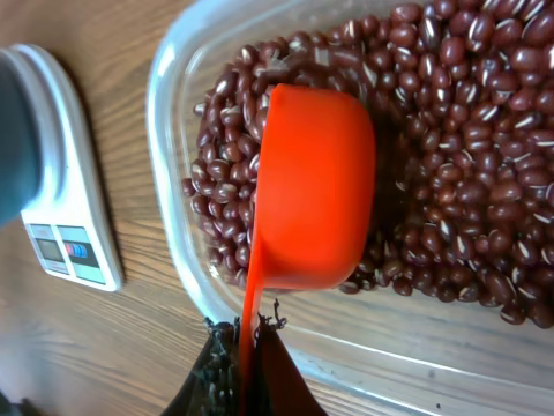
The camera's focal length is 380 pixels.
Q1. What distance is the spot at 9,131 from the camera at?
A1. 0.251 meters

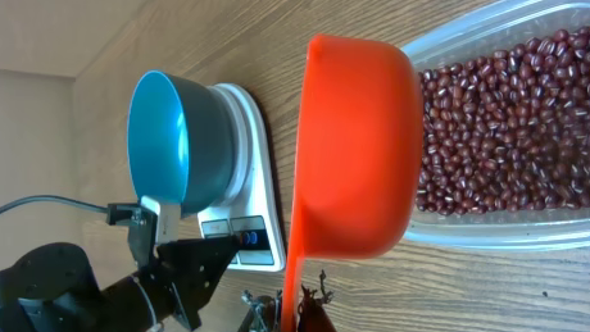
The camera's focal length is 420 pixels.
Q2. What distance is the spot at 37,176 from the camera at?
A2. 1.037 meters

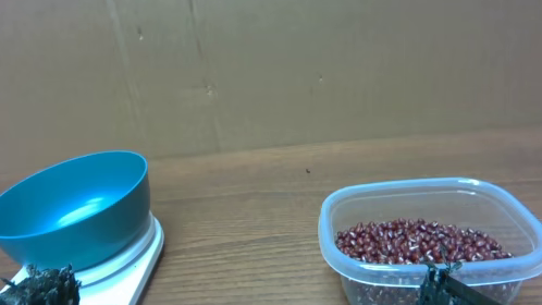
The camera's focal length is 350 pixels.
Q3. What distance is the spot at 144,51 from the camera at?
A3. 0.590 meters

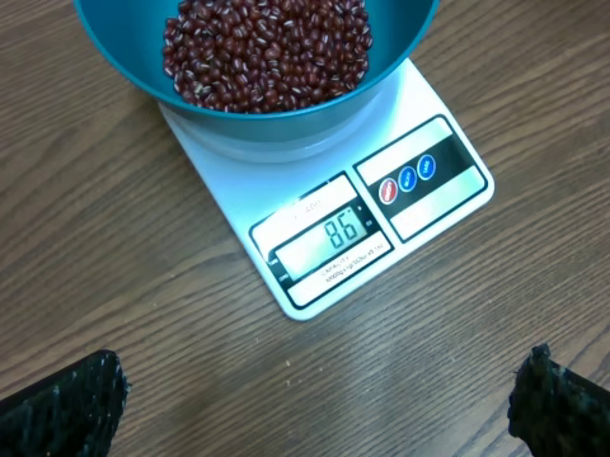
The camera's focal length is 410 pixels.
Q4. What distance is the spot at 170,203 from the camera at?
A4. 0.265 meters

